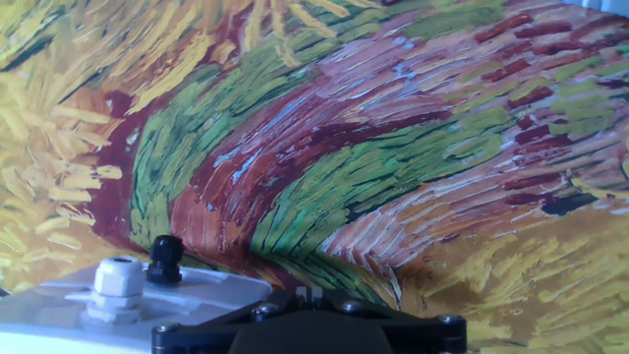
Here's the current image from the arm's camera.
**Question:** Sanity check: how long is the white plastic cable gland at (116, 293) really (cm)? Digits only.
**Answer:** 3.9

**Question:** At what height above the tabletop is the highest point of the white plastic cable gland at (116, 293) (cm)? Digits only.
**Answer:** 16.6

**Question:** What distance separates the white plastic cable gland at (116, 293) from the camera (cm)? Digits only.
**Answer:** 26.3

